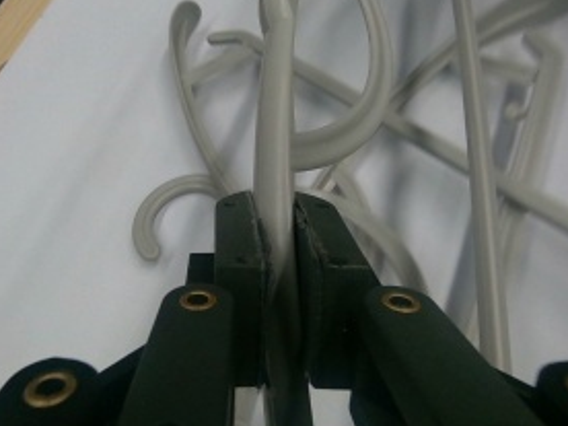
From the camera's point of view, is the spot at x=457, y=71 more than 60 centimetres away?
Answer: no
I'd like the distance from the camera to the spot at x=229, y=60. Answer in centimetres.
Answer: 31.3 centimetres
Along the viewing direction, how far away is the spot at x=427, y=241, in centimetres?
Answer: 23.3 centimetres
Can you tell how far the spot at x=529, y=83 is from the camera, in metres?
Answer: 0.269 metres
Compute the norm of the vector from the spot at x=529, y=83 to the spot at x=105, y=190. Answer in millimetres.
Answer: 261 millimetres
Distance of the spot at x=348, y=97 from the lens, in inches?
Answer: 11.0 inches
